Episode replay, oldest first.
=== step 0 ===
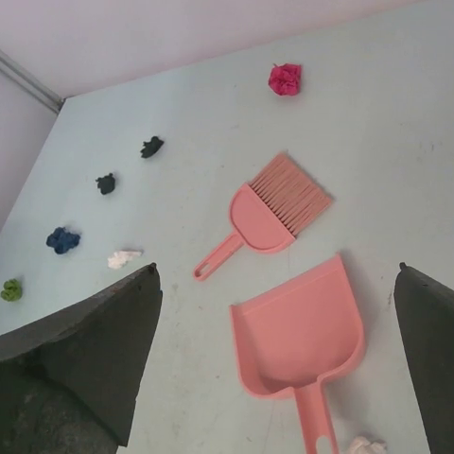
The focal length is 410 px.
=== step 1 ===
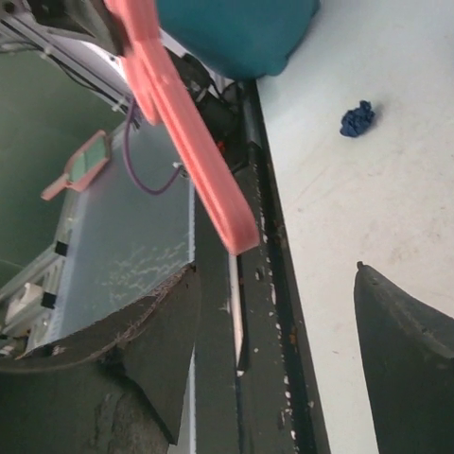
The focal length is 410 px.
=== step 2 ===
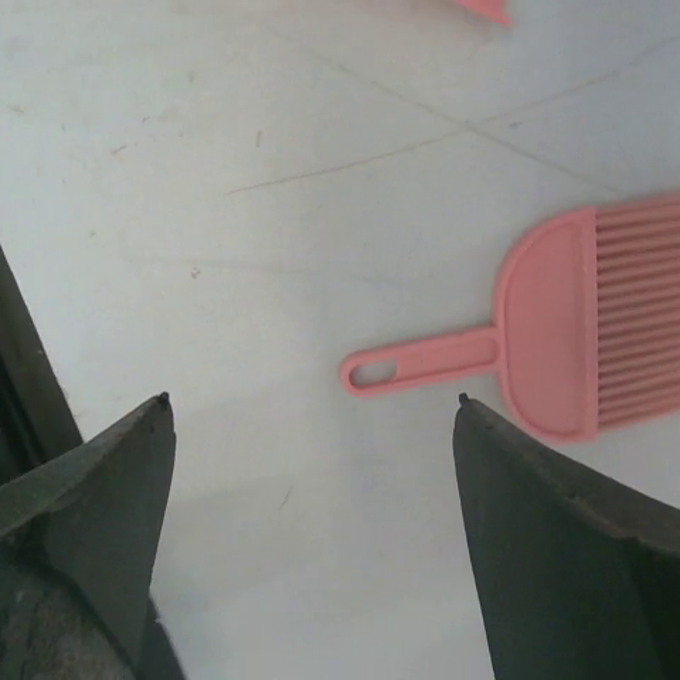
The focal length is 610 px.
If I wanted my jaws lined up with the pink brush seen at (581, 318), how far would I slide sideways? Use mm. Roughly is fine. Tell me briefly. Roughly 134 mm right for the pink brush seen at (581, 318).
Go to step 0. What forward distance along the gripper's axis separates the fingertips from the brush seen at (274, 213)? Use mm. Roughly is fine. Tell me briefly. It's 257 mm.
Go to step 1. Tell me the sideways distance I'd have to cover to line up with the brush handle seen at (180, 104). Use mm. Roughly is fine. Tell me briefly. For the brush handle seen at (180, 104): 34 mm left.
